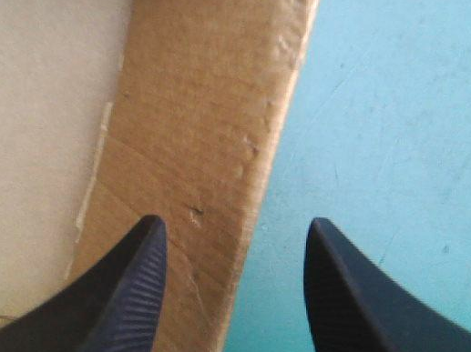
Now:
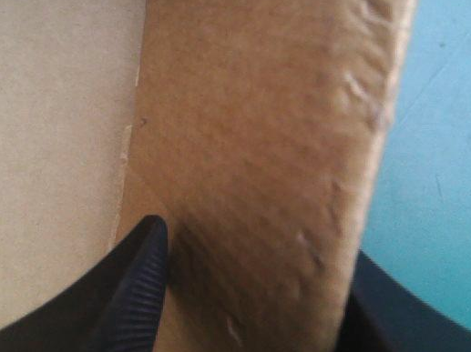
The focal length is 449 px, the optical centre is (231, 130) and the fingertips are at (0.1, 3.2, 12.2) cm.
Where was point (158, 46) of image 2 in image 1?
[144, 37]
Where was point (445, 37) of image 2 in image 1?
[344, 61]
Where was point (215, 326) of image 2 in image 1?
[181, 222]
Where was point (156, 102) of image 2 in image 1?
[138, 79]
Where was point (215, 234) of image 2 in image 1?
[184, 158]
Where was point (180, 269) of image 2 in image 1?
[154, 195]
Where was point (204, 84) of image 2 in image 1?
[182, 57]
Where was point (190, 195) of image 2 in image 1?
[165, 138]
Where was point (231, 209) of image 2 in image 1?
[198, 138]
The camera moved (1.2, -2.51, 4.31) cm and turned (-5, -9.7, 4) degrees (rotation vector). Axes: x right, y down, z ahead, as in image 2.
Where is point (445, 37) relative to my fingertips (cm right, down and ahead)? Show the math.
Match in image 1: (344, 61)
Lens distortion: small
Corrected for the turn = (344, 61) rotated by (5, 9.7, -4) degrees = (425, 4)
Shift in y = 4 - 37 = -33 px
Pixels from centre = 4 - 130 = -126 px
Depth = (focal length × move down - pixels from centre × move ahead) / shift = (449 × (-2.51) - (-126) × 4.31) / (-33) = (-1126.99 - (-543.06)) / (-33) = -583.93 / (-33) = 17.7 cm
Right of the camera = (x - centre x) × depth / focal length = (445 - 231) × 17.7 / 449 = 8.4 cm
Down from the camera = (y - centre y) × depth / focal length = (37 - 130) × 17.7 / 449 = -3.7 cm
Offset = (right, down, depth) - fingertips = (8.4, -3.7, 17.7) - (0.1, 3.2, 12.2) = (8.3, -6.9, 5.5) cm
Between the fingers? no
